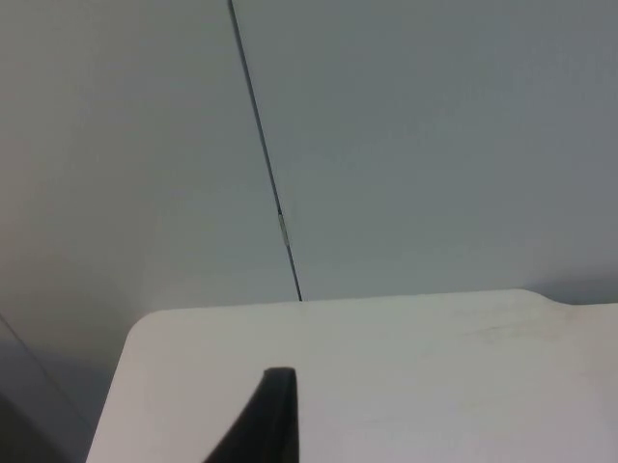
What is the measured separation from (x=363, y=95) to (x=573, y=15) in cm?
17.9

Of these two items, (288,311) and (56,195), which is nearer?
(56,195)

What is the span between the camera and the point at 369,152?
1.894ft

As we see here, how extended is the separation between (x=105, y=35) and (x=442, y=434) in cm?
48.2

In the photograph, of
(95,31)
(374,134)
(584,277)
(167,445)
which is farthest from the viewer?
(584,277)

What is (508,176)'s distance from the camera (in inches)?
23.54

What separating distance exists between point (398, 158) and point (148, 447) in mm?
394

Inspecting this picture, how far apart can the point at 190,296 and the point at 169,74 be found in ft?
1.031

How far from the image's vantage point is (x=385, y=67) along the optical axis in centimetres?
51.1

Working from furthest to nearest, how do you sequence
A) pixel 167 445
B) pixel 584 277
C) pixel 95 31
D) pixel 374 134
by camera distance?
pixel 584 277 → pixel 167 445 → pixel 374 134 → pixel 95 31

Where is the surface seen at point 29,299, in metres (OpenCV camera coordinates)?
(-0.361, 0.073, 0.761)

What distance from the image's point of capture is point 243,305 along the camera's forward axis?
0.758m

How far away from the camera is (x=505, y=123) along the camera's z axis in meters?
0.553

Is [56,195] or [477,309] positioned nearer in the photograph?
[56,195]

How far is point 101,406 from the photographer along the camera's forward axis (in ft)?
3.128

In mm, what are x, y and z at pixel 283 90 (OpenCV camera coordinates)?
(-26, -136, 529)

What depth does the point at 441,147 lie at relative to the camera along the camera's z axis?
572 mm

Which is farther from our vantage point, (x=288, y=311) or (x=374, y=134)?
(x=288, y=311)

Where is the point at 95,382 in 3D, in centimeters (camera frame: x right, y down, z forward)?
(-33.0, 21.3, 90.5)

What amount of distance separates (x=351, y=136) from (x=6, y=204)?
0.380 metres

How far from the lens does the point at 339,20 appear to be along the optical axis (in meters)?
0.482

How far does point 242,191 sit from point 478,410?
0.330 meters

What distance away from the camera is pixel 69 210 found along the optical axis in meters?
0.646
